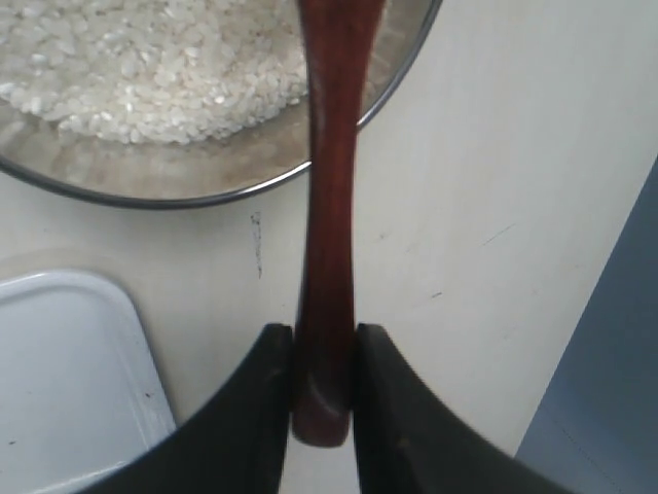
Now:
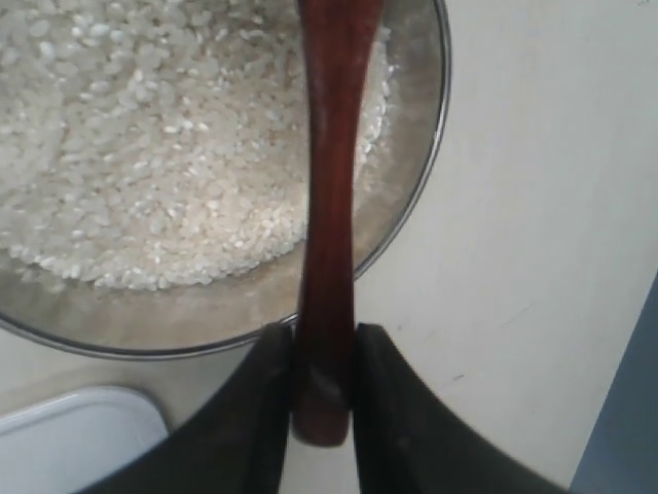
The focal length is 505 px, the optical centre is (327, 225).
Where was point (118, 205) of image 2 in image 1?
[85, 34]
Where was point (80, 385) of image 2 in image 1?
[47, 268]
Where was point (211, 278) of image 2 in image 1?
[189, 138]
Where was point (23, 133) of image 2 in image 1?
out of view
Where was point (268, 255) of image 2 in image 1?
[252, 119]
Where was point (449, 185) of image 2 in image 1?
[442, 81]
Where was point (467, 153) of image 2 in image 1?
[463, 46]
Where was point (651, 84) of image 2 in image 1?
out of view
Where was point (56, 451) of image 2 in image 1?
[21, 338]
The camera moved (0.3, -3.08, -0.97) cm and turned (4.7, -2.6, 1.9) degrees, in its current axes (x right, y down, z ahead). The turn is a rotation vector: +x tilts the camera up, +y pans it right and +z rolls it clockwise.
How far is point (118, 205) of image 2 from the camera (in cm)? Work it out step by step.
Same point in image 1: (85, 34)
Lens distortion: small
With the camera's turn undone = (85, 34) rotated by (-4.7, 2.6, -1.9) degrees = (113, 91)
Disparity in y = 91 - 205 = -114 px
Pixels from centre = 91 - 225 = -134 px
Depth = (focal length * move down - pixels from centre * move ahead) / disparity = (505 * (-3.08) - (-134) * (-0.97)) / (-114) = (-1555.4 - 129.98) / (-114) = -1685.38 / (-114) = 14.8 cm
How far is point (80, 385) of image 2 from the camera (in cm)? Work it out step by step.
Same point in image 1: (47, 268)
Lens distortion: small
With the camera's turn undone = (47, 268) rotated by (-4.7, 2.6, -1.9) degrees = (76, 317)
Disparity in y = 317 - 385 = -68 px
Pixels from centre = 317 - 225 = 92 px
Depth = (focal length * move down - pixels from centre * move ahead) / disparity = (505 * (-3.08) - 92 * (-0.97)) / (-68) = (-1555.4 - (-89.24)) / (-68) = -1466.16 / (-68) = 21.6 cm
